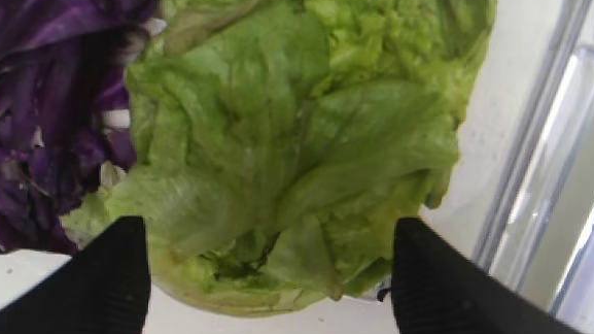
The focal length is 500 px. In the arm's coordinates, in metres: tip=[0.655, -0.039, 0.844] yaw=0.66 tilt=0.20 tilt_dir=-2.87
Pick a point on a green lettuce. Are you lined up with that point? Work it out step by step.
Green lettuce: at (302, 89)
Where the gripper would land: (288, 201)
Offset right in the picture: about 0.003 m
Offset up in the picture: about 0.033 m
Picture right, in the arm's axes = (cos(yaw), sin(yaw)) = (cos(0.66), sin(0.66)) = (0.790, 0.613)
Picture up, in the arm's axes = (-sin(yaw), cos(yaw)) = (-0.613, 0.790)
Move = offset right * picture right + offset up * picture up = 0.003 * (0.790, 0.613) + 0.033 * (-0.613, 0.790) = (-0.018, 0.028) m
Goal = tip + move = (0.655, -0.039) + (-0.018, 0.028) = (0.637, -0.011) m
Distance to move = sqrt((-0.018)^2 + 0.028^2) = 0.033 m
Lined up (within 0.02 m)? 0.033 >= 0.02, so no
